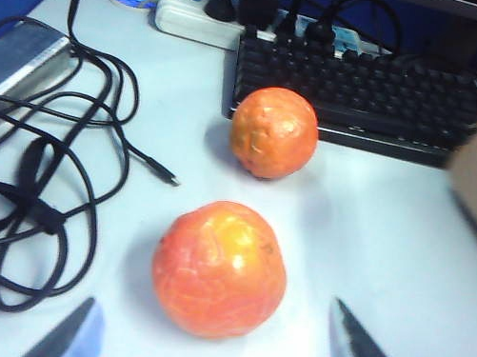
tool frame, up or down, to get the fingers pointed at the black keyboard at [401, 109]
down
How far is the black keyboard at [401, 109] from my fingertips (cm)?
40.7
